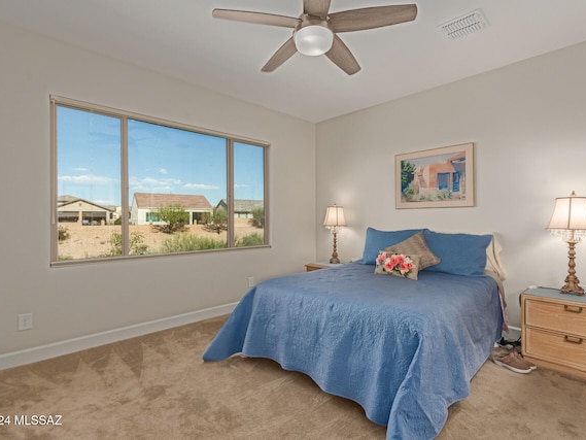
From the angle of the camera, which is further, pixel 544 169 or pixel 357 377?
pixel 544 169

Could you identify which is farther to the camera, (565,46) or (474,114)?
(474,114)

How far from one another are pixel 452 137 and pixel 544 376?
2368 mm

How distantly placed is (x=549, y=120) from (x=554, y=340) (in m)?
1.90

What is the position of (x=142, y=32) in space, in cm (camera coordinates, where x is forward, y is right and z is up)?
(270, -120, 150)

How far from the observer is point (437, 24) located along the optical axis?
249 cm

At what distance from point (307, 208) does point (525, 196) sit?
9.03ft

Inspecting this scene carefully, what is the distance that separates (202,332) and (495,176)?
3.32 metres

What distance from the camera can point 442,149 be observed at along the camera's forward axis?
143 inches

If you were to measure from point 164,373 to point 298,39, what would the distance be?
246 cm

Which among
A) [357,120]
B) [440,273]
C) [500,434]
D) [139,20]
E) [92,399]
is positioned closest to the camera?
[500,434]

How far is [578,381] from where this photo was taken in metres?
2.25

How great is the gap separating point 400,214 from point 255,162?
1.99m

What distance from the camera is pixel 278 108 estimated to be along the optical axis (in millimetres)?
4468

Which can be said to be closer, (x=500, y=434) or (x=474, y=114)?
(x=500, y=434)

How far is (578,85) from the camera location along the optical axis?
277 cm

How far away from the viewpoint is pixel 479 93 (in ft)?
11.0

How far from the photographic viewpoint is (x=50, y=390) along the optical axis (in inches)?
89.4

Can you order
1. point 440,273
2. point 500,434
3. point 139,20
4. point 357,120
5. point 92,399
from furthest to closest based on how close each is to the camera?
point 357,120
point 440,273
point 139,20
point 92,399
point 500,434

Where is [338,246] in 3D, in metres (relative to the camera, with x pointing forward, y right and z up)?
(4.77, 0.66, -0.38)

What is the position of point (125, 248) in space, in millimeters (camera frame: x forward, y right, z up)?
(3293, -1636, -281)

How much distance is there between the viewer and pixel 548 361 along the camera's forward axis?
96.9 inches

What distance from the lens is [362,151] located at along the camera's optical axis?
4446mm
